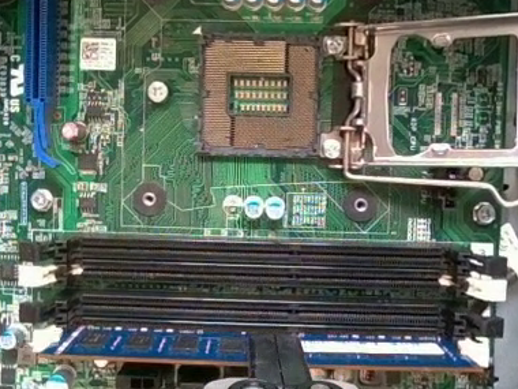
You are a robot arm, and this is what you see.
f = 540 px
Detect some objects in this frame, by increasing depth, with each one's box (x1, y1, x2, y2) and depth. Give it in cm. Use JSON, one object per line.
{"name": "blue expansion slot", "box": [42, 326, 480, 370], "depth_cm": 18.0}
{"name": "black RAM slot", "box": [68, 276, 462, 303], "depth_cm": 18.7}

